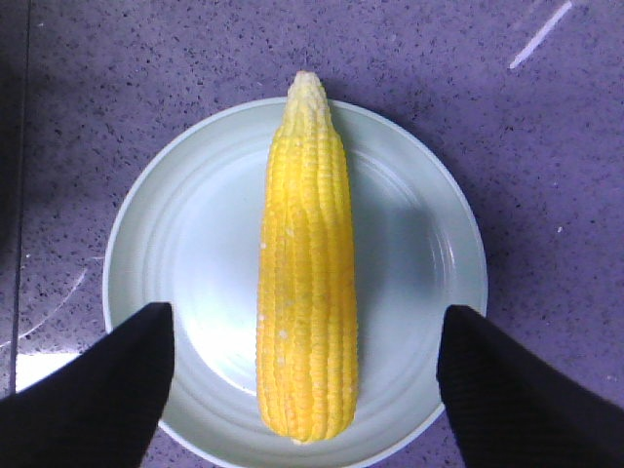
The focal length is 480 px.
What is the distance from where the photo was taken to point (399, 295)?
267 mm

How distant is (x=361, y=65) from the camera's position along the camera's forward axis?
11.18 inches

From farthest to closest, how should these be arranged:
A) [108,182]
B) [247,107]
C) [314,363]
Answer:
[108,182] > [247,107] > [314,363]

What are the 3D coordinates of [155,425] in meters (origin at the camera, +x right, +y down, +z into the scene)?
(-0.035, 0.046, 0.108)

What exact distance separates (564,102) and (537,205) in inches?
2.49

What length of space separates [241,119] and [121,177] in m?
0.079

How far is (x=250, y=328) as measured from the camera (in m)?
0.263

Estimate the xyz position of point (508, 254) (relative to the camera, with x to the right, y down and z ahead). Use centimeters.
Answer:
(11.2, 2.1, 27.8)

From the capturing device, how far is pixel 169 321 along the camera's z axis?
11.2 centimetres

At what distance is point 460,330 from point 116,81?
0.814 feet

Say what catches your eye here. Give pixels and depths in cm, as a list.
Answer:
- pale green plate (409, 253): 26.8 cm
- bright cob (303, 195): 22.5 cm

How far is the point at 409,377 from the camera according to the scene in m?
0.263

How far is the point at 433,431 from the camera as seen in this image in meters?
0.269

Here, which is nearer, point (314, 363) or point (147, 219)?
point (314, 363)

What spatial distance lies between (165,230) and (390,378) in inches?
5.78

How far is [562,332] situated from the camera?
27.5 cm

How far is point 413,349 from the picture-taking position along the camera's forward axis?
0.869 feet

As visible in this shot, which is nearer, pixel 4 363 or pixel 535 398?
pixel 535 398
